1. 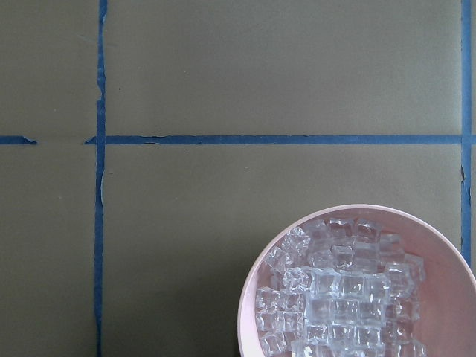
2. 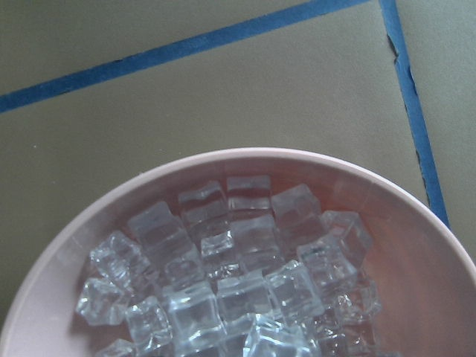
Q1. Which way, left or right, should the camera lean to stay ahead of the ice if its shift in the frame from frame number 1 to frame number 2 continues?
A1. left

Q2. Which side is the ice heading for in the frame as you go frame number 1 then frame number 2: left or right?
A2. left

